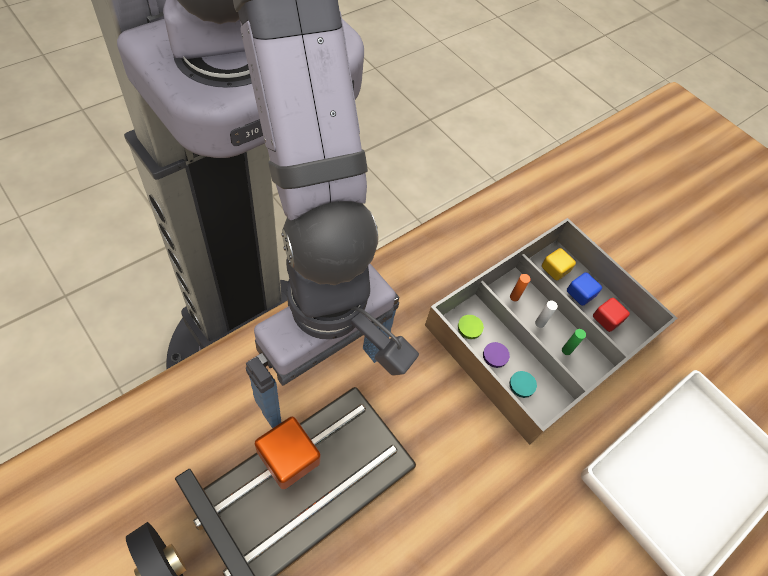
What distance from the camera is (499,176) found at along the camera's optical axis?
82.02 inches

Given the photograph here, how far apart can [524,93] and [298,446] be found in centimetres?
206.3

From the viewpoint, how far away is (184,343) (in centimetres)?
157.6

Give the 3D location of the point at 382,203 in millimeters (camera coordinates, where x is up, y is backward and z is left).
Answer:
(280, -1963, 5)

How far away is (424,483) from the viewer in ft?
2.23

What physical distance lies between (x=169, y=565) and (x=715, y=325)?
2.477ft

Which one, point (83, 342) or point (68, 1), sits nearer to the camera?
point (83, 342)

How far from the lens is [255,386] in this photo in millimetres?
564

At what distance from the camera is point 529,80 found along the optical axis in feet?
7.82

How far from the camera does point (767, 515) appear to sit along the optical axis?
70.0 centimetres

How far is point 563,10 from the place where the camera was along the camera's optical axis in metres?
2.67

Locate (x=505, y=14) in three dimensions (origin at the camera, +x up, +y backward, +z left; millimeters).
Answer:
(1206, -2609, -536)

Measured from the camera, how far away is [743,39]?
8.848 ft

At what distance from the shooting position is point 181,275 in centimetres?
127.7

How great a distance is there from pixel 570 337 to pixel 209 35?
0.58 m

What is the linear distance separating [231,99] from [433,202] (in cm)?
133.4

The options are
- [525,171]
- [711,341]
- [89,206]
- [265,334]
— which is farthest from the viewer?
[89,206]

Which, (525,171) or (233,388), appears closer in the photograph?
(233,388)

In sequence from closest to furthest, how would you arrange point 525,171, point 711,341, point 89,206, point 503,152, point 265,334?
point 265,334 < point 711,341 < point 525,171 < point 89,206 < point 503,152

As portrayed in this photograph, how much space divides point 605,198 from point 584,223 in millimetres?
71

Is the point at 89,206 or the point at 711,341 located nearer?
the point at 711,341

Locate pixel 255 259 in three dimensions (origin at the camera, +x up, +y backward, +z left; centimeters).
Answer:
(6.4, -132.8, 28.8)

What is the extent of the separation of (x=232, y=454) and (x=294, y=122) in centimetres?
43.0
